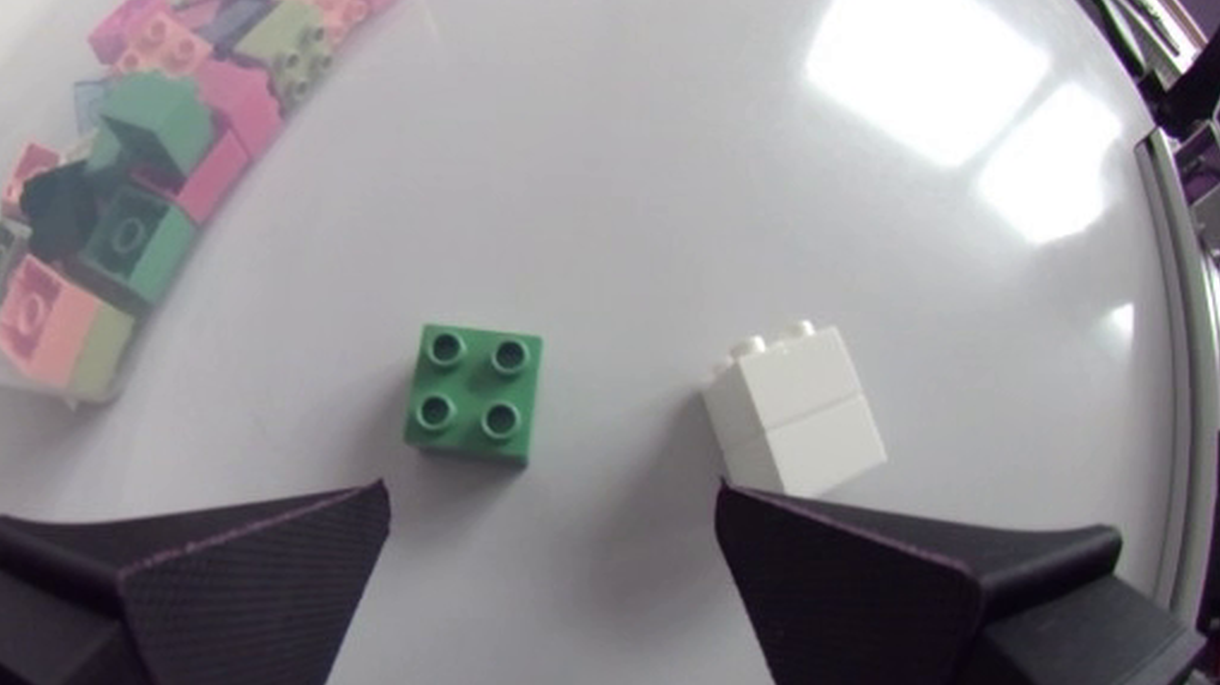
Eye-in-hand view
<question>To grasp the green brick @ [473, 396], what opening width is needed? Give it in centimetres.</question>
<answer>About 3.1 cm.</answer>
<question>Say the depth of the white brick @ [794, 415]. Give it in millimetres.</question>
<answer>I'd estimate 121 mm.</answer>
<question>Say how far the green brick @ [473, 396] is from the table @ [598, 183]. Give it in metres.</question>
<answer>roughly 0.087 m</answer>
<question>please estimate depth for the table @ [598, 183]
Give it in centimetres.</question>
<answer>Close to 17.4 cm.</answer>
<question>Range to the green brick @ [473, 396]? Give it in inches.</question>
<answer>About 5.2 in.</answer>
